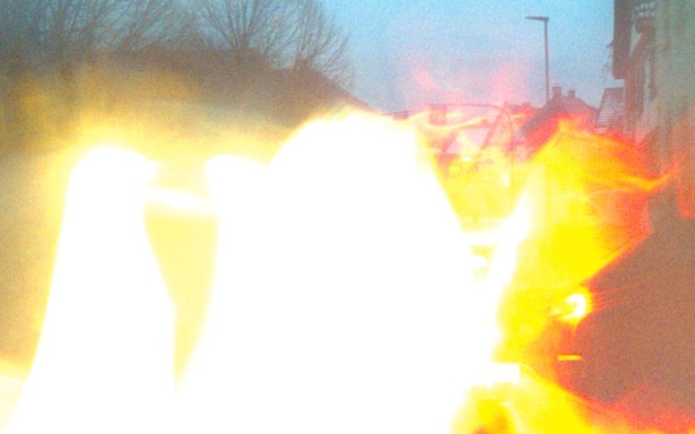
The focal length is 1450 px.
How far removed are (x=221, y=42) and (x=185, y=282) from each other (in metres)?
39.0

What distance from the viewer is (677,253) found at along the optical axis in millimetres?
24344

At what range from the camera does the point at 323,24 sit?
5298 centimetres

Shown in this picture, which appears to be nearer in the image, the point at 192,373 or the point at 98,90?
the point at 192,373

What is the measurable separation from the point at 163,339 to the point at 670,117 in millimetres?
13169

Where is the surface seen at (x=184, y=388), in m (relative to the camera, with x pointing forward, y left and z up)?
(17.20, 1.90, -1.91)

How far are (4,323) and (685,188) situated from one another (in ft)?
36.1

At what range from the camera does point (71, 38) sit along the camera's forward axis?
105 ft

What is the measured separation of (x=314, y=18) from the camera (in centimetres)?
5276

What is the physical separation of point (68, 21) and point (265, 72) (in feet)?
52.5

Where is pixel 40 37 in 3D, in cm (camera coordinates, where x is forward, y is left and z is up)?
(3213, 660, 371)

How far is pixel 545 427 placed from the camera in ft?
31.4

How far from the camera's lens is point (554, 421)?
9.52 metres

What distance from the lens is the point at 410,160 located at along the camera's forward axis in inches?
1530

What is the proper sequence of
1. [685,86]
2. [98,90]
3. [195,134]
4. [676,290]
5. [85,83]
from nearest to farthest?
[676,290], [685,86], [85,83], [98,90], [195,134]

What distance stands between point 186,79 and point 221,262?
2202 cm

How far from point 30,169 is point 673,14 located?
602 inches

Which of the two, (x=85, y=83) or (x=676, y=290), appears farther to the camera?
(x=85, y=83)

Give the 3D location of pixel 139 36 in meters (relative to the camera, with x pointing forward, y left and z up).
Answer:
(33.57, 4.71, 3.92)

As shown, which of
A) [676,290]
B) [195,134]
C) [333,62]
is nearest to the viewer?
[676,290]

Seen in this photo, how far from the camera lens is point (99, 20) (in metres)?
34.2

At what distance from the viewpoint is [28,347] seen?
17260 millimetres

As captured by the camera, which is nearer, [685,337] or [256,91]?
[685,337]
